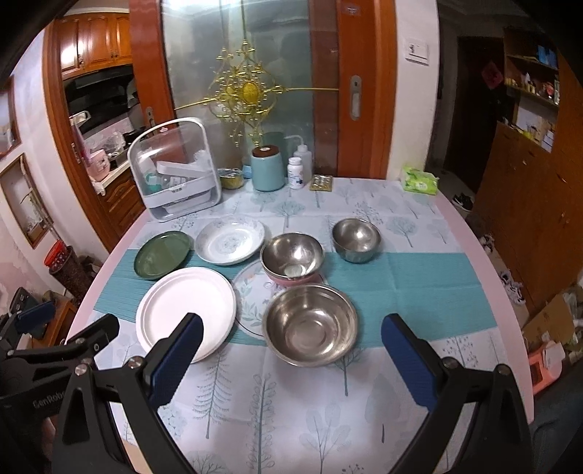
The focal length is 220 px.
What's the depth to the patterned white plate seen at (230, 243)? -> I'd say 532 millimeters.
In this image, is the pink bowl seen at (292, 258) narrower than 200 millimeters? (Y/N) -> Y
Do you think the big steel bowl seen at (312, 325) or the small steel bowl seen at (356, 239) is closer to the camera? -> It's the big steel bowl.
From the camera's point of view, which is nearer: the green plate seen at (163, 253) or the green tissue pack seen at (421, 182)? -> The green plate, by the look of it.
Any idea how far the pink bowl seen at (292, 258) is from the patterned white plate seen at (230, 243)? -> Straight line: 180 millimeters.
Depth of the pink bowl seen at (292, 258) from the viewer? -> About 445 millimeters.
